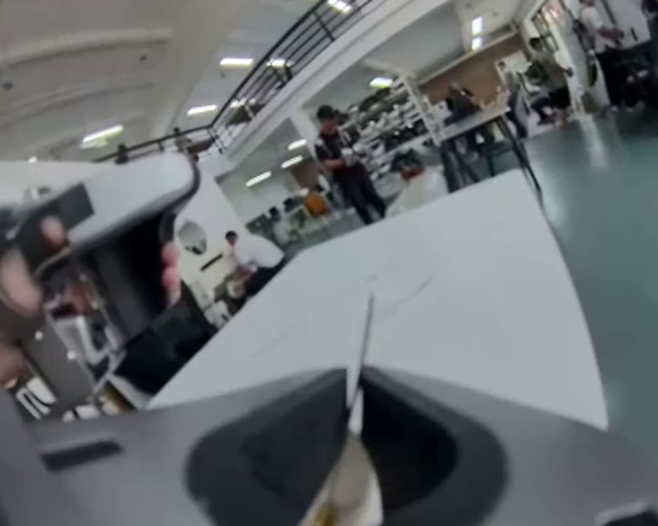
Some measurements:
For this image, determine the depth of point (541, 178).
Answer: 187 centimeters.
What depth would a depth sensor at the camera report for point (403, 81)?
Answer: 330 centimeters.
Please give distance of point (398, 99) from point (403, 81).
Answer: 29 centimeters.
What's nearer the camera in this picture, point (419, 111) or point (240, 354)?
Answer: Point (240, 354).
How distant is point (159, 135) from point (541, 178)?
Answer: 937 centimeters.
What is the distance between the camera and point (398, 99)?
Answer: 354 centimeters.
